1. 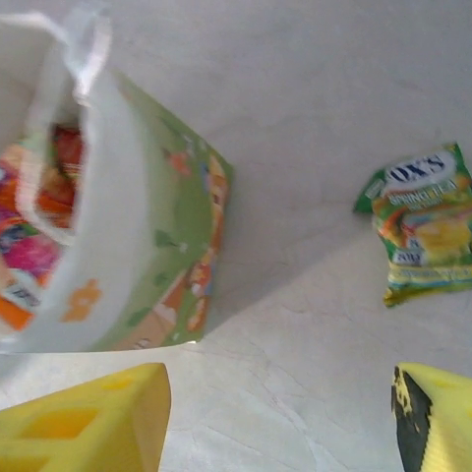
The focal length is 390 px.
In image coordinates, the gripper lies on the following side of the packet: left.
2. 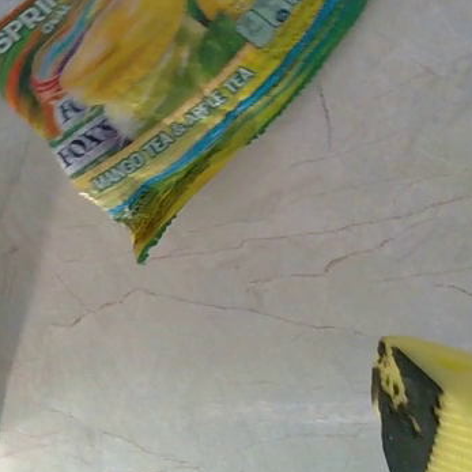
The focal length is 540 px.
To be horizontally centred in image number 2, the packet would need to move right.
